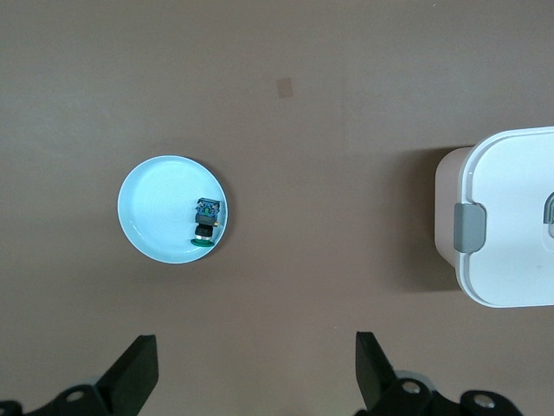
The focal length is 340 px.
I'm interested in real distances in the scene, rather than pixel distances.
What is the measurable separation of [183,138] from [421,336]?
56.6 cm

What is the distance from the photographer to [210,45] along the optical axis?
1.755ft

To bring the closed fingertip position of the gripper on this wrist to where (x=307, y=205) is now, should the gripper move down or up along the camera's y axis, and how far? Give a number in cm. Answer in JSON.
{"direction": "up", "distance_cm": 7.3}

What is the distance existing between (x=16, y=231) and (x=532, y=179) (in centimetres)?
81.8

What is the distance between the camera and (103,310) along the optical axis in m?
0.623

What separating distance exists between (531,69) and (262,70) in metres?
0.436

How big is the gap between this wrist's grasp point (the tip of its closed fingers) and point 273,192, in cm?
42.6

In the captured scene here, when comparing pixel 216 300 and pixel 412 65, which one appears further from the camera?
pixel 216 300

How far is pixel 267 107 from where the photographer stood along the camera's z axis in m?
0.553

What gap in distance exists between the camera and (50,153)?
1.865 ft

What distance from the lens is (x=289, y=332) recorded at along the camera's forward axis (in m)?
0.629

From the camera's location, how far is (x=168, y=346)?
636 millimetres

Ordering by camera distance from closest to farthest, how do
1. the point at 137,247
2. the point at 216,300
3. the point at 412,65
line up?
the point at 412,65, the point at 137,247, the point at 216,300

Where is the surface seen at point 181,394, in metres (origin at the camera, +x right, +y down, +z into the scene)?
(-0.194, 0.361, 0.656)

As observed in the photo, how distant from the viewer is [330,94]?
1.799ft

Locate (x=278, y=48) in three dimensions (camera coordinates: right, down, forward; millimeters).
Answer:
(-2, -261, 536)

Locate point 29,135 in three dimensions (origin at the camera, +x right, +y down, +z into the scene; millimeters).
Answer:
(-424, -129, 563)

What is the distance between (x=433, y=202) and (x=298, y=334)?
34.2 cm

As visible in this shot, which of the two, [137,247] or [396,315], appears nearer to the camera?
[137,247]

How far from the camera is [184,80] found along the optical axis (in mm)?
545

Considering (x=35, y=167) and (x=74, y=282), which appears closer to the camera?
(x=35, y=167)

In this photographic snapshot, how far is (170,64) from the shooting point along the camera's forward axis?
0.541 meters

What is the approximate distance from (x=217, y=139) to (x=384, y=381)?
504 mm

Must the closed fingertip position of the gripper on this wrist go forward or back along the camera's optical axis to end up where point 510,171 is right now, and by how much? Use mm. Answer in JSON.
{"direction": "forward", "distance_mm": 257}

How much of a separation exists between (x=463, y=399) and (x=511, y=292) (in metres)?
0.444

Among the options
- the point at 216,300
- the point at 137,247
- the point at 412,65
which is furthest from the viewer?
the point at 216,300

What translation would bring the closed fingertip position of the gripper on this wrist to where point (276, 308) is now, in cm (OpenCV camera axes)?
(0.4, 11.7, 45.6)
